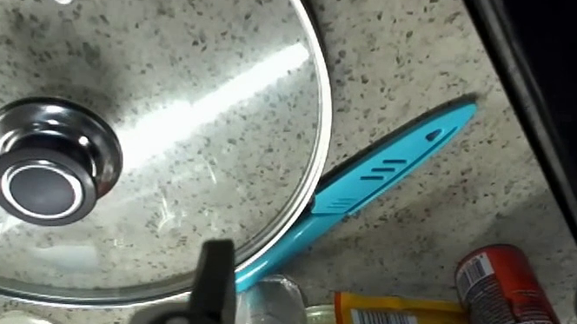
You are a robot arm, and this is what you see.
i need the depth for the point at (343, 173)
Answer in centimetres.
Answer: 35.1 cm
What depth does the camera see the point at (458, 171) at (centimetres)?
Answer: 36.6 cm
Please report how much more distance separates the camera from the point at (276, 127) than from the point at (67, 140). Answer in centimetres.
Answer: 5.5 cm
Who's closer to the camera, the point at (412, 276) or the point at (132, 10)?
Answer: The point at (132, 10)
